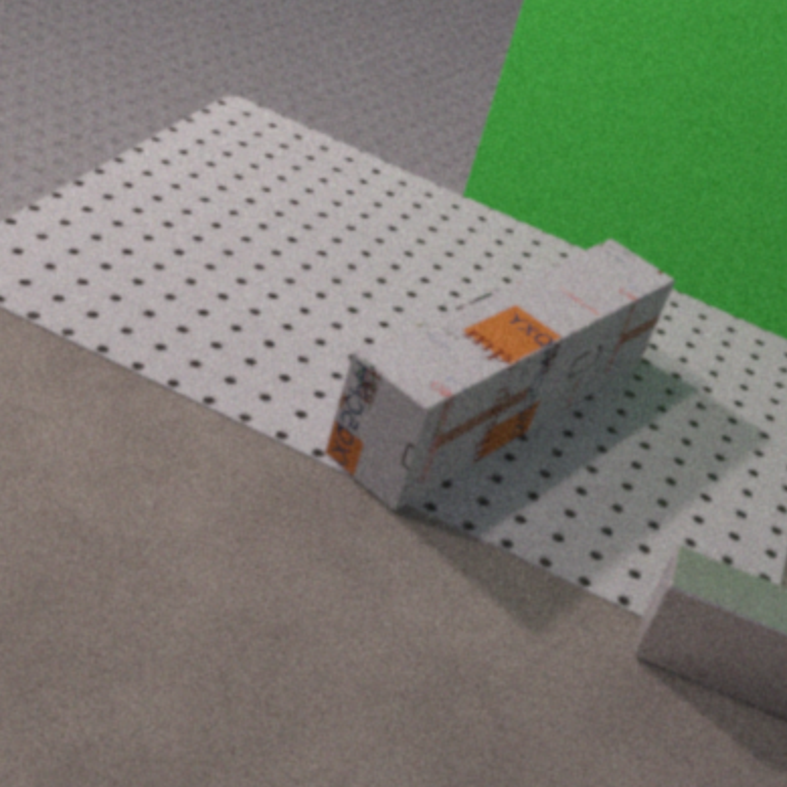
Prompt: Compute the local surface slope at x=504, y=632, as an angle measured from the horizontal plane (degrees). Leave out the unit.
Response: 0

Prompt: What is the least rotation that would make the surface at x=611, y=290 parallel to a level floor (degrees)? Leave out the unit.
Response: 0

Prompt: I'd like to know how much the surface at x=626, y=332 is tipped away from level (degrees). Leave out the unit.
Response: 90

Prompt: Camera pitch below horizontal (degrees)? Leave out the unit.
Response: 37

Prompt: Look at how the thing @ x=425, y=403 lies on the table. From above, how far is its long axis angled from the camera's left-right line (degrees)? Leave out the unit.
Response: 47

